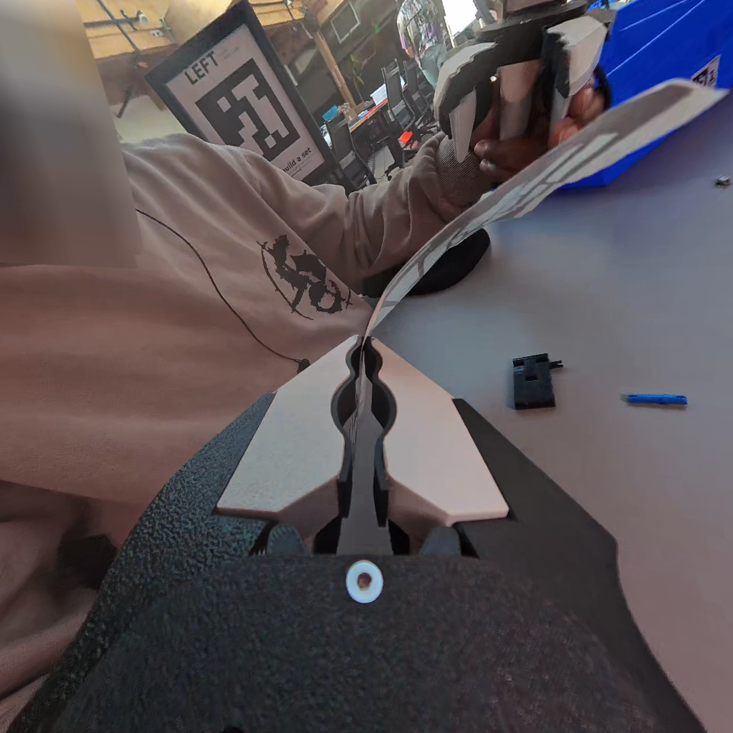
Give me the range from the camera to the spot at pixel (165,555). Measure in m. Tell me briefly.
About 0.056 meters.
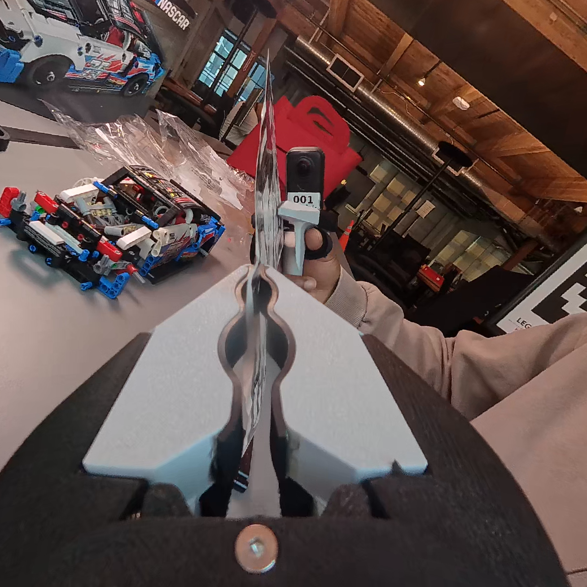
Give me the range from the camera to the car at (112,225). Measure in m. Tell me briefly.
About 0.318 meters.
